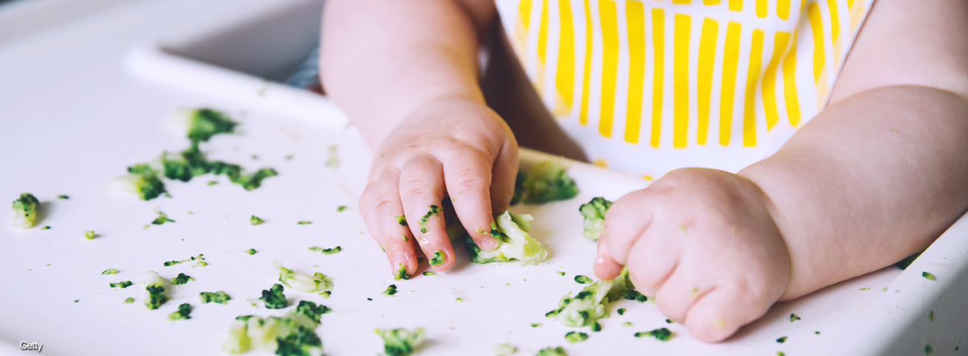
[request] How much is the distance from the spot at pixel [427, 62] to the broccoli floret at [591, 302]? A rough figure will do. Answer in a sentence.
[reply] The vector from the spot at pixel [427, 62] to the broccoli floret at [591, 302] has a length of 7 inches.
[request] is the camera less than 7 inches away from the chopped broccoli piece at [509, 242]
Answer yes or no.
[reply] No
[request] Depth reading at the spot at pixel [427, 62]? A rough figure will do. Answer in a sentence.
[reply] The spot at pixel [427, 62] is at a depth of 18 inches.
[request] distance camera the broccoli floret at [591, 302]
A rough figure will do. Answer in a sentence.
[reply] Seen from the camera, the broccoli floret at [591, 302] lies at a depth of 13 inches.
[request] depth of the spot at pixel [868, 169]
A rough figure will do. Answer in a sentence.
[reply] The depth at the spot at pixel [868, 169] is 13 inches.
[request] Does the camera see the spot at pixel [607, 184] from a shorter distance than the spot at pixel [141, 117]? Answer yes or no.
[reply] Yes
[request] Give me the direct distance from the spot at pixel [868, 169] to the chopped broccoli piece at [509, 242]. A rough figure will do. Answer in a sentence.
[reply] The distance from the spot at pixel [868, 169] to the chopped broccoli piece at [509, 242] is 5 inches.
